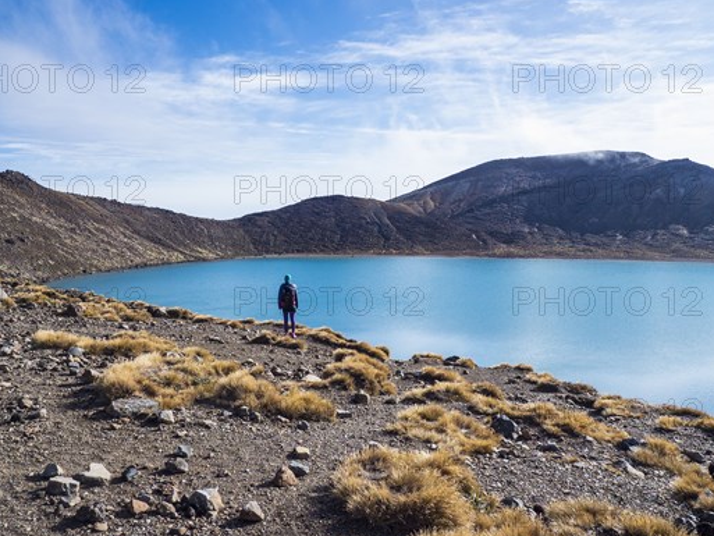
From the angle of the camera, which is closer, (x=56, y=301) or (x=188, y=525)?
(x=188, y=525)

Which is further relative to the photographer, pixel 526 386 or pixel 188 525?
pixel 526 386

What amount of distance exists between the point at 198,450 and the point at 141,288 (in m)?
60.2

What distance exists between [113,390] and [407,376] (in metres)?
8.89

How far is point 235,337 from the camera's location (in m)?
18.1

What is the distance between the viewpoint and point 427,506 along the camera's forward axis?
219 inches

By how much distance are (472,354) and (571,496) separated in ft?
70.1

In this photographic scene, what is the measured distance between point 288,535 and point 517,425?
6536 mm

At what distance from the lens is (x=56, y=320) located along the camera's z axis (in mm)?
16191

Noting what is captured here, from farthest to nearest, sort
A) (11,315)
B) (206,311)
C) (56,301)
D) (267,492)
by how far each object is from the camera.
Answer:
(206,311)
(56,301)
(11,315)
(267,492)

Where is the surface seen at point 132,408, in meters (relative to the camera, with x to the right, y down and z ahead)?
(-3.50, 2.20, 8.38)

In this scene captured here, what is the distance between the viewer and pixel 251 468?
6899 mm

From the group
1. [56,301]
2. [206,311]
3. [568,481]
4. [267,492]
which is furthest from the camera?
[206,311]

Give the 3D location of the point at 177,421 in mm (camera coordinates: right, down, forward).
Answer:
(-2795, 2393, 8349)

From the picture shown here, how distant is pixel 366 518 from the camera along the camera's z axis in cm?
557

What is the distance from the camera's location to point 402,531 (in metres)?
5.43

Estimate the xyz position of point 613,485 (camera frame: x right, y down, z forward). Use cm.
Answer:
(384, 326, 786)

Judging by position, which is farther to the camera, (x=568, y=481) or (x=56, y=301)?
(x=56, y=301)

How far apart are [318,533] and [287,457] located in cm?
220

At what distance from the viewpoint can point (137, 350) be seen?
40.5 ft

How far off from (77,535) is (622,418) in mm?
12924

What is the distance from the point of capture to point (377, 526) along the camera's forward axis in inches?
216

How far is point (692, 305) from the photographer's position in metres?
48.6
